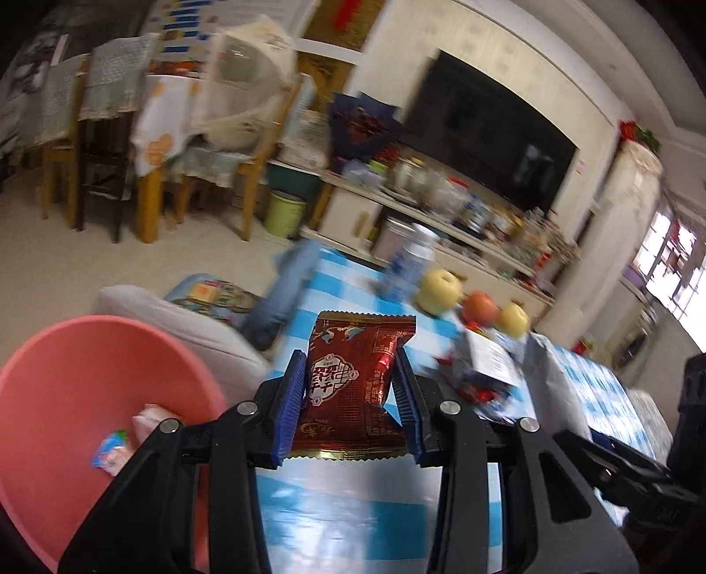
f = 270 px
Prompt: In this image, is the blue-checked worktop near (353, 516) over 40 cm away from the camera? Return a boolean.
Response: false

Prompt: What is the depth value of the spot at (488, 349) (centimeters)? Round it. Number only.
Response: 29

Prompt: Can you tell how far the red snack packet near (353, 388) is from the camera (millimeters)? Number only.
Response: 95

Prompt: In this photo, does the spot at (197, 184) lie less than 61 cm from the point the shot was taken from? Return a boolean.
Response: false

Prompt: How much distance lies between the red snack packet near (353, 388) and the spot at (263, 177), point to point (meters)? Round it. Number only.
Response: 1.55

